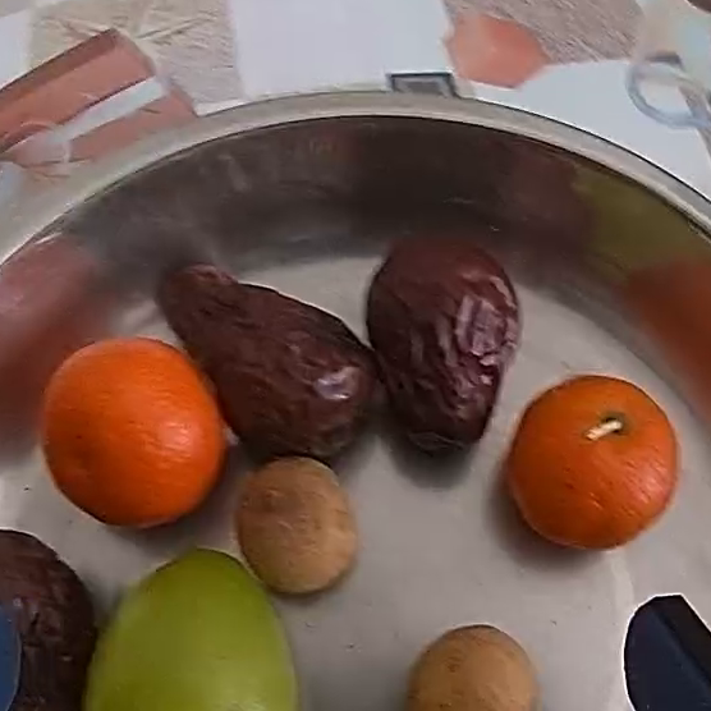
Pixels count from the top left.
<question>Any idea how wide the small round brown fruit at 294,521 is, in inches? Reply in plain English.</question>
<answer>From the image, the width of the small round brown fruit at 294,521 is estimated at 0.9 inches.</answer>
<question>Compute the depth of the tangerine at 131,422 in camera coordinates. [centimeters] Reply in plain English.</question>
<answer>From the viewpoint of this photo, the tangerine at 131,422 is 15.0 centimeters away.</answer>
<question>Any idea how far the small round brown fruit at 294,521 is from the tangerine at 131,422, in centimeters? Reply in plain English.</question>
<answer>As the crow flies, the small round brown fruit at 294,521 to the tangerine at 131,422 is 3.8 centimeters.</answer>
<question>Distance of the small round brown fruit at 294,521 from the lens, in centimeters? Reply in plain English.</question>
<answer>From the viewpoint of this photo, the small round brown fruit at 294,521 is 15.4 centimeters away.</answer>
